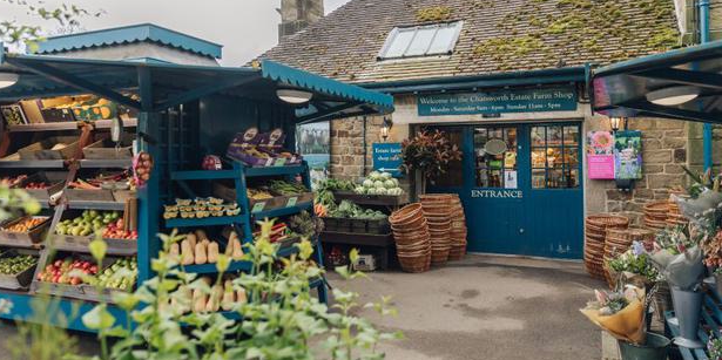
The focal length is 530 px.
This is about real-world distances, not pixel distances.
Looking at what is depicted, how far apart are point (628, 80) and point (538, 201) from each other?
5484 millimetres

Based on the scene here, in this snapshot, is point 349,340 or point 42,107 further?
point 42,107

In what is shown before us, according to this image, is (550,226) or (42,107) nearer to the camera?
(42,107)

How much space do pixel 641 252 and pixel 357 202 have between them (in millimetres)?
4802

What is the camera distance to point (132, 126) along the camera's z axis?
5.65m

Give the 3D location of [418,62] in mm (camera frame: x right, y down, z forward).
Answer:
(1072, -2186, 9817)

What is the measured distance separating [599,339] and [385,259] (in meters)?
3.72

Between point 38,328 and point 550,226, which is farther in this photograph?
point 550,226

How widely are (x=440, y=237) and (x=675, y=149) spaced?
3703mm

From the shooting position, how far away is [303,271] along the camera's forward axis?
1716mm

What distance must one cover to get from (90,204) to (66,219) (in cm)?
49

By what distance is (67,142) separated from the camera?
638cm

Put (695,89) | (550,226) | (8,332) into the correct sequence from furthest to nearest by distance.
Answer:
(550,226), (8,332), (695,89)

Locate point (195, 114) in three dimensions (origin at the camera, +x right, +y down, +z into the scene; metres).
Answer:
(-1.70, -0.68, 5.45)

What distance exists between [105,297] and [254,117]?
8.40ft

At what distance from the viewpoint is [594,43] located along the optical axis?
8.50 m

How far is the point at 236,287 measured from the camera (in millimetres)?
1643

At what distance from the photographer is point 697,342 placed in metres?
3.83

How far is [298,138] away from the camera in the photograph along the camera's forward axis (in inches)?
430

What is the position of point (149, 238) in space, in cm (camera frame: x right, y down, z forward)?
(-191, 53, 479)

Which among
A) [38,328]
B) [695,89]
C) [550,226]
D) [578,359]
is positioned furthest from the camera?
[550,226]

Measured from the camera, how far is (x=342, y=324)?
158cm

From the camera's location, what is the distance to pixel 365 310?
21.0 feet
